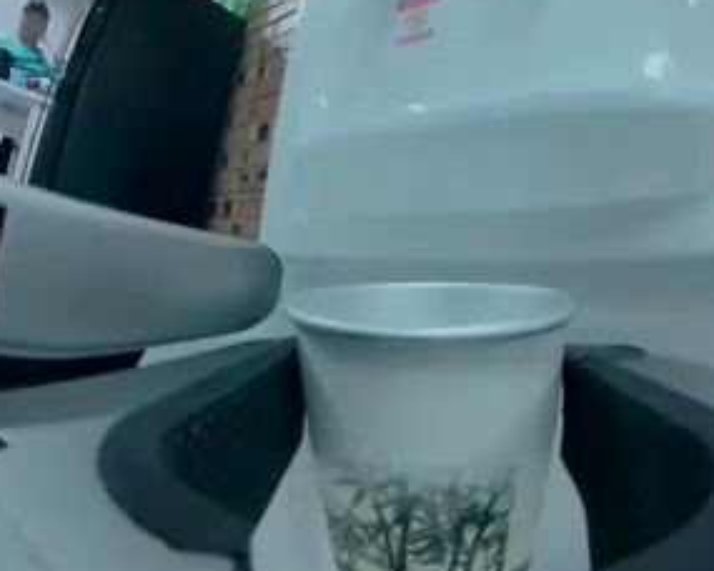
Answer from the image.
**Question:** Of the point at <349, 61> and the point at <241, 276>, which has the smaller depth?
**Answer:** the point at <241, 276>

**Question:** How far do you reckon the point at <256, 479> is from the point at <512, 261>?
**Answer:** approximately 5.3 inches

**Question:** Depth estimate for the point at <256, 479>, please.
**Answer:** approximately 3.3 inches

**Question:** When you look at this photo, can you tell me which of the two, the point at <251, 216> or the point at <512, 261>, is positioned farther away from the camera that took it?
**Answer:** the point at <251, 216>

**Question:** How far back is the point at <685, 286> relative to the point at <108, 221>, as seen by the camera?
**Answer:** approximately 1.9 inches

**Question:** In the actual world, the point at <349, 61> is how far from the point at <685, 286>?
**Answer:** approximately 9.3 inches

